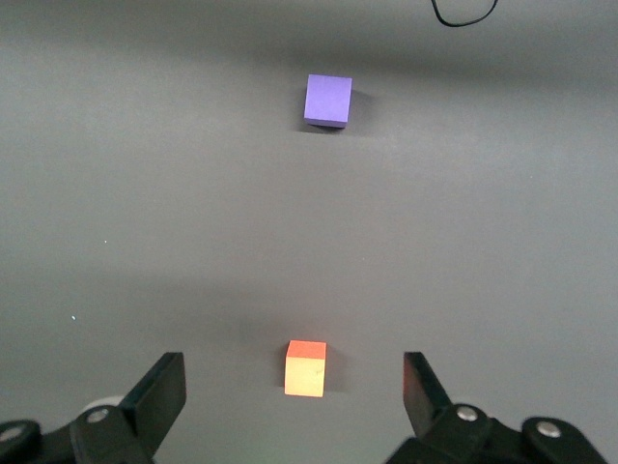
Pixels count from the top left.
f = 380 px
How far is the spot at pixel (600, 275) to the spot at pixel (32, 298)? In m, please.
0.950 m
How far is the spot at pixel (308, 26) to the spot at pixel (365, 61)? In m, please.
0.101 m
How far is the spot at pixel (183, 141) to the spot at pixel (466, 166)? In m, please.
0.448 m
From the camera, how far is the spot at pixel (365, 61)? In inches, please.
22.3 in
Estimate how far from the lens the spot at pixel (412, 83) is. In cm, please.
56.6 cm
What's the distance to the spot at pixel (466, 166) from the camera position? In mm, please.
579 mm
